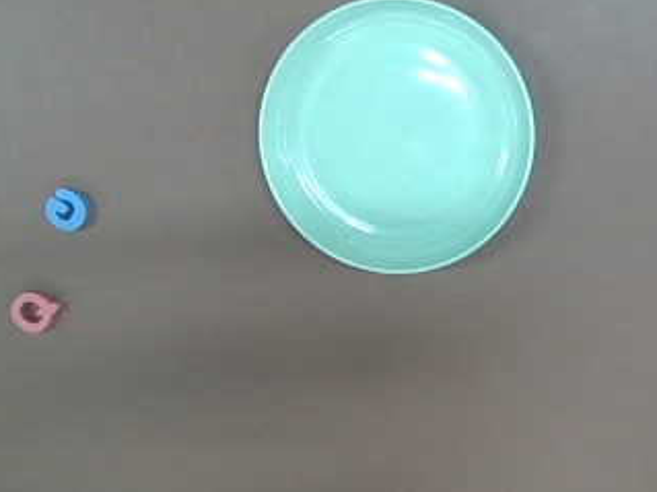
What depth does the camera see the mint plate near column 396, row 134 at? The scene depth at the mint plate near column 396, row 134 is 23.3 in.
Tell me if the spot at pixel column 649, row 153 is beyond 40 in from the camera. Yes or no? no
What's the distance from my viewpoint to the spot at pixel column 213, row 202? From where the picture was taken, the spot at pixel column 213, row 202 is about 24.9 in away.
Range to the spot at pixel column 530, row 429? Looking through the camera, the spot at pixel column 530, row 429 is about 24.3 in away.
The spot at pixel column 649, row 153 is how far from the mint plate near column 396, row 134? The real-world distance between the mint plate near column 396, row 134 and the spot at pixel column 649, row 153 is approximately 7.4 in.
